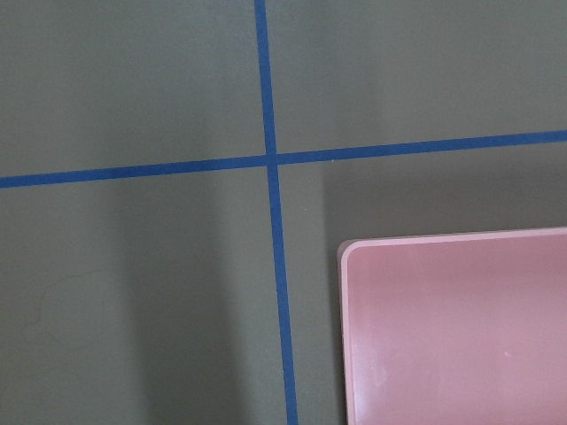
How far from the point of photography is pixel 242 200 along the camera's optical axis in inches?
15.04

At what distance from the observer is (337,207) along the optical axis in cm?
38.2

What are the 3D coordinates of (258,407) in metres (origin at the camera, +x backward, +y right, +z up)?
(-0.386, -0.025, -0.186)

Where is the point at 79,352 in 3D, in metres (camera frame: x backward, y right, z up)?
(-0.386, -0.194, -0.134)

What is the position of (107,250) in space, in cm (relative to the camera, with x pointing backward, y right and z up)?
(-38.4, -16.6, -3.6)

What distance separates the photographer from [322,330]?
38.4 cm

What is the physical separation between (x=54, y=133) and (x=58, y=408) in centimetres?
26.0

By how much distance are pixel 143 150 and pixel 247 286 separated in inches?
6.31

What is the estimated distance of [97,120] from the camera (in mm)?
381

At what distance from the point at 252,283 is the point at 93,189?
173 mm

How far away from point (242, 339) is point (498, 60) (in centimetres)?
35.2

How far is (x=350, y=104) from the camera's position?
379 mm

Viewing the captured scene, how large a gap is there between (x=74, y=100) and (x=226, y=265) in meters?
0.208

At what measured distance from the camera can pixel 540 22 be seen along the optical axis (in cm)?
37.7

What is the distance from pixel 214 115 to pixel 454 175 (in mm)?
229

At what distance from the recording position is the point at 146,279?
38.4 cm

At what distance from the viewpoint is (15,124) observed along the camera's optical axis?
381mm

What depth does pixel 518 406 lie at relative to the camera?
381 mm
